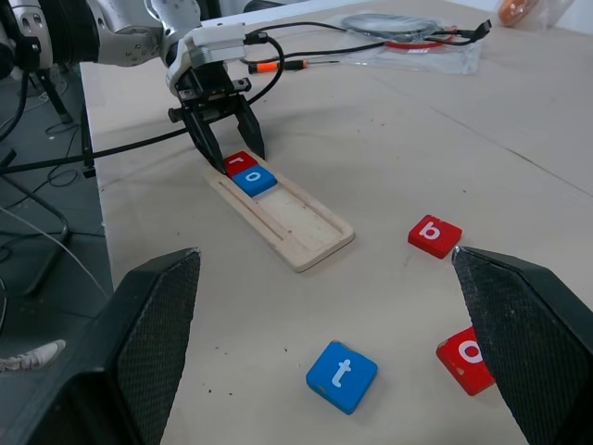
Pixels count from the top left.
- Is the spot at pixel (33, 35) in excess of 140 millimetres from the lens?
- Yes
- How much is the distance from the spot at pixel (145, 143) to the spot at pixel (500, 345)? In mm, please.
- I'd say 415 millimetres.
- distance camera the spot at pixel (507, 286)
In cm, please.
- Estimated at 7.7 centimetres.
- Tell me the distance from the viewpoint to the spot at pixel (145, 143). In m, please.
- It's about 0.415 metres away.
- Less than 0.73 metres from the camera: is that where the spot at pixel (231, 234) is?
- Yes
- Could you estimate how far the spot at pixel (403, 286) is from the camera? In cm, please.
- It's 25.5 centimetres away.
